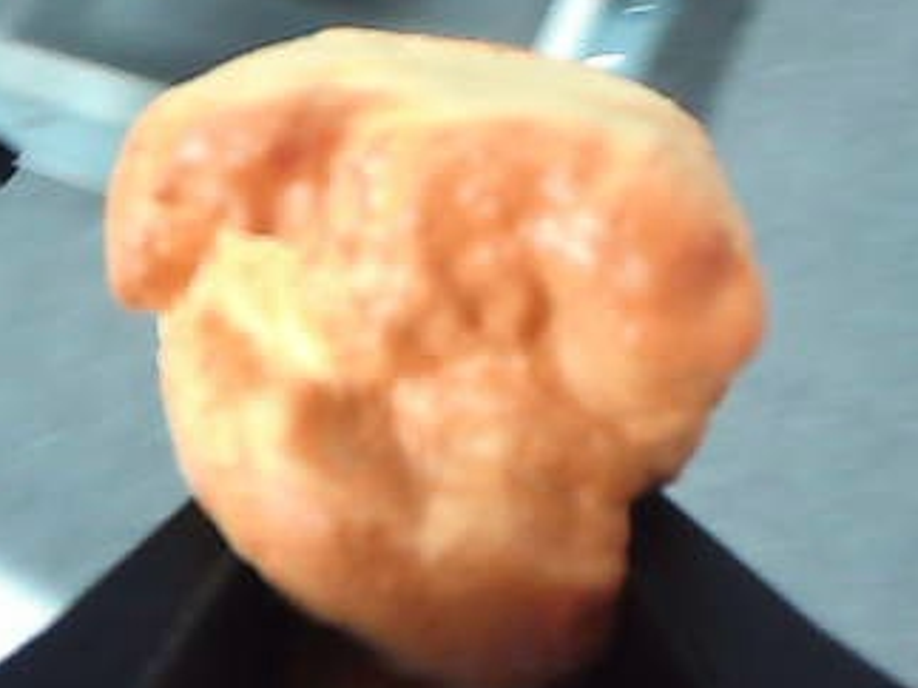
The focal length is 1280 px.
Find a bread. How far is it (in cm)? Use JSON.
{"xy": [433, 345], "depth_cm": 8.5}
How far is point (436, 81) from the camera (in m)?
0.10
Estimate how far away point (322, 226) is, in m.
0.09
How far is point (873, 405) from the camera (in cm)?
34.7
